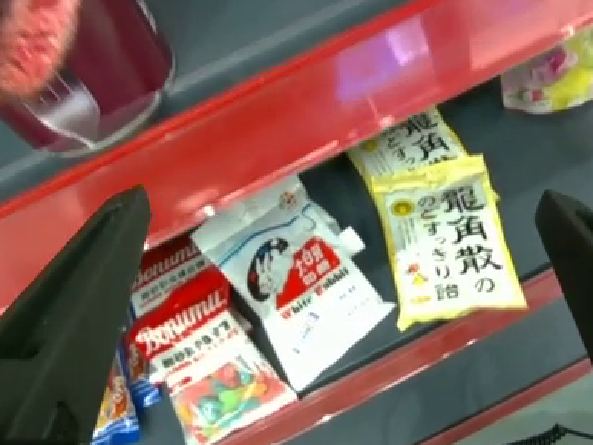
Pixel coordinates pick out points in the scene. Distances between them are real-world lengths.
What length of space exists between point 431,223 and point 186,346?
302 millimetres

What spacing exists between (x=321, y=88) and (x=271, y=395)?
0.414 metres

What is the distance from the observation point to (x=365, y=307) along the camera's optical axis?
1.772 feet

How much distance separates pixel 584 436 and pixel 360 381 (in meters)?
0.506

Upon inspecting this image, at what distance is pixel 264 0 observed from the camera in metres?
0.194

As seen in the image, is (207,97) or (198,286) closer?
(207,97)

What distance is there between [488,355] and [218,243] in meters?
0.557

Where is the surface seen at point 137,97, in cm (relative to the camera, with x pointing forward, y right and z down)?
(17.1, -5.3, -4.2)

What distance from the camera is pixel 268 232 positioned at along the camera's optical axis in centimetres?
57.5

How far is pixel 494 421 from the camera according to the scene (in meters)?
0.849

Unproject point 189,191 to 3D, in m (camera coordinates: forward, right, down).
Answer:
(0.192, -0.040, -0.012)

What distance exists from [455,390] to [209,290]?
0.520 meters

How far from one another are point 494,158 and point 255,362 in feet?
1.232

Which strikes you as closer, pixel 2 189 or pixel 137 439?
pixel 2 189

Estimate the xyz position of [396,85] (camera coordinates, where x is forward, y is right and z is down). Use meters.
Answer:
(0.195, 0.038, -0.053)

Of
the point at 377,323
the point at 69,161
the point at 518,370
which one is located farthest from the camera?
the point at 518,370

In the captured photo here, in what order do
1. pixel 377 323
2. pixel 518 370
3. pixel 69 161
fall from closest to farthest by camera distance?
pixel 69 161 < pixel 377 323 < pixel 518 370

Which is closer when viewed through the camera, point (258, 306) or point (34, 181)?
point (34, 181)

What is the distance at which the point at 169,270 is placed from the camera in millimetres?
616

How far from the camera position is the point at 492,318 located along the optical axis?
53.6 centimetres

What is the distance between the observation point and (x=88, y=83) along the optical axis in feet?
0.518

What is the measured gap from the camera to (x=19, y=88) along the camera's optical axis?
0.153 meters

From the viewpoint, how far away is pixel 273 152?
0.194 metres
